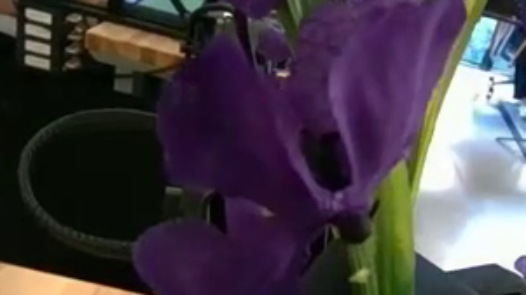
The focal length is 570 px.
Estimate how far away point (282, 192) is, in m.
0.07
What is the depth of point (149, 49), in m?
1.38
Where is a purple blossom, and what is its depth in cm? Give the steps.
Pixel: (294, 142)
Opposite edges: (170, 83), (376, 187)
Apparent size = sqrt((376 - 170)^2 + (187 - 83)^2) = 231 px
Actual size: about 3.0 cm
Depth = focal length * actual size / apparent size = 570 * 3.0 / 231 = 7.4 cm
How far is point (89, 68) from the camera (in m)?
1.47
